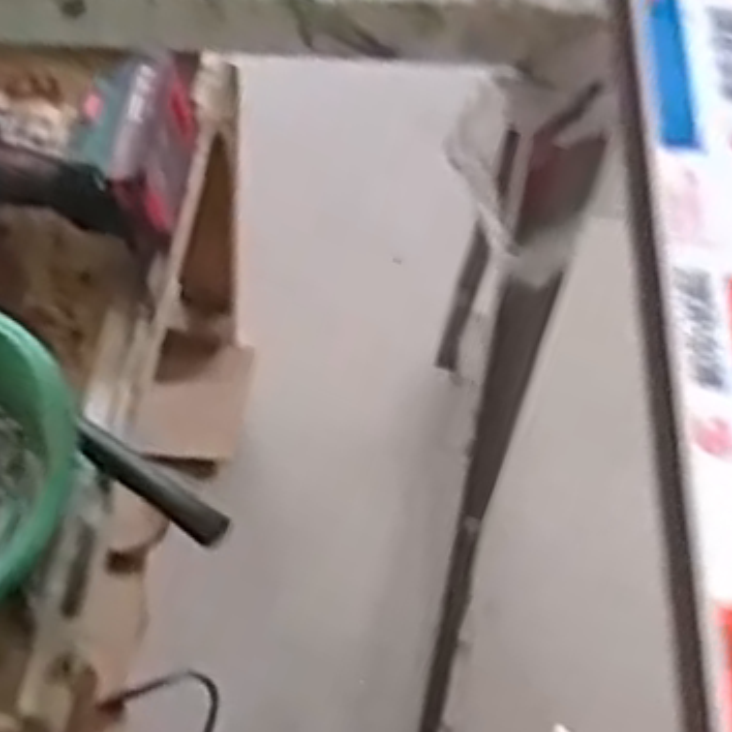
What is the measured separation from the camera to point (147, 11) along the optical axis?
0.792 m

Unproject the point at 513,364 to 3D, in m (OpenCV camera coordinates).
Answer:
(0.103, 0.001, 0.988)

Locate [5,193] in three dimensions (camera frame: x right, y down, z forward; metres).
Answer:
(-0.253, -0.121, 0.963)

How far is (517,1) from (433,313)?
3.109 feet

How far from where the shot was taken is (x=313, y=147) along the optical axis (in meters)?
1.629

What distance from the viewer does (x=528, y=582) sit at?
1.462 metres

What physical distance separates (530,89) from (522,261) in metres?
0.134

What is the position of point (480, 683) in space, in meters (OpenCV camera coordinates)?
(0.118, 0.326, 1.412)

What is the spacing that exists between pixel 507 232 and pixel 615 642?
2.291 ft

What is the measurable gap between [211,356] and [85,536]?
0.483 m

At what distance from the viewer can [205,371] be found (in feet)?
4.331

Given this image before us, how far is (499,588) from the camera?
1.447m

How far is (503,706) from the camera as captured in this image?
1.409 m

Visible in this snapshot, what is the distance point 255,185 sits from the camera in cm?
164.3

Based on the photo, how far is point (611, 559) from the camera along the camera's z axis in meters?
1.488

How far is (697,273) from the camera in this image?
620mm

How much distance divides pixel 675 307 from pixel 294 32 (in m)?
0.299

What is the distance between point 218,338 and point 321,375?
0.425m
